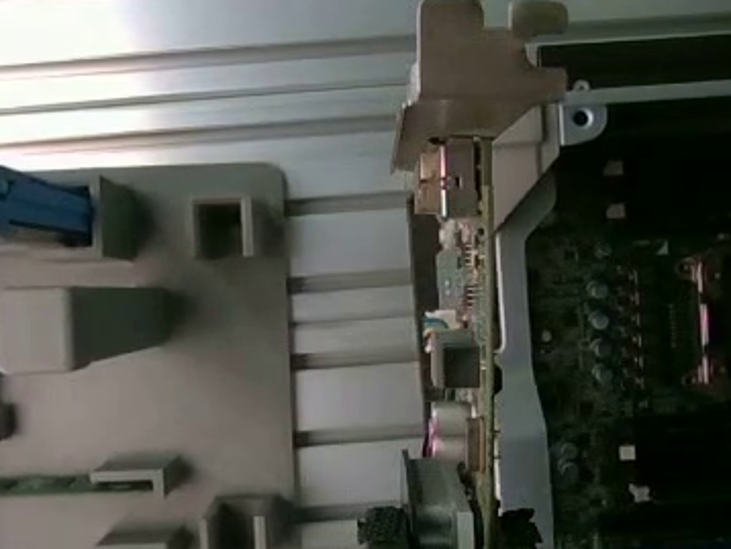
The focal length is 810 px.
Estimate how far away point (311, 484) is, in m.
0.416
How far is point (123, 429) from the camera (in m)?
0.411
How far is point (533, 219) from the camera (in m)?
0.261
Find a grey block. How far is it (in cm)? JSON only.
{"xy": [50, 329], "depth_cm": 26.9}
